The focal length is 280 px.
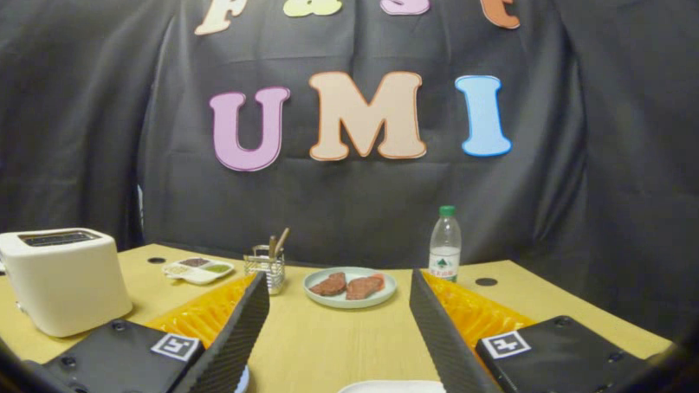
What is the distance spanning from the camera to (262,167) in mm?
928

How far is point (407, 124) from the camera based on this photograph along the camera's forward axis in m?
0.88

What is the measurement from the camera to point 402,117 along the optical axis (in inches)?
34.45

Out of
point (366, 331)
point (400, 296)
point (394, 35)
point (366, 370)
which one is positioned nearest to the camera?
point (366, 370)

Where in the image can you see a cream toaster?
[64,280]

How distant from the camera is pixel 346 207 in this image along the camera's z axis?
2.989 feet

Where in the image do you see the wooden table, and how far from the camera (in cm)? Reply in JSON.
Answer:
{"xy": [304, 347], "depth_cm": 40.1}

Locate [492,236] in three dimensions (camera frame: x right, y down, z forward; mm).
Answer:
(455, 158, 823)

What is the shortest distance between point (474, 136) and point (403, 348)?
752mm

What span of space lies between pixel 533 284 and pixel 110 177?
1.37 m

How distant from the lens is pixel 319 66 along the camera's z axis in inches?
35.01

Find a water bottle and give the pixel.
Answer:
(443, 241)

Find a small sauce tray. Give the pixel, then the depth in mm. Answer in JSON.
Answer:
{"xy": [199, 267], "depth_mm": 663}

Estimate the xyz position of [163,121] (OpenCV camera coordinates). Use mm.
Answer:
(-747, -321, 921)

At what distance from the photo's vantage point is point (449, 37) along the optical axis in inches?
33.10

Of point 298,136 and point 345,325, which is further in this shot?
point 298,136

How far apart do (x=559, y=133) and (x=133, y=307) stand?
134.2 cm

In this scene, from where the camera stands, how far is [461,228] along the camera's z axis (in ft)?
2.79

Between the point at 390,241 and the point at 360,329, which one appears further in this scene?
the point at 390,241

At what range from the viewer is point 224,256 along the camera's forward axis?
0.95m

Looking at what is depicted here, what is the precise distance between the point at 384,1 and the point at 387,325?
1.21 meters

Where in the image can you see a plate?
[241, 384]
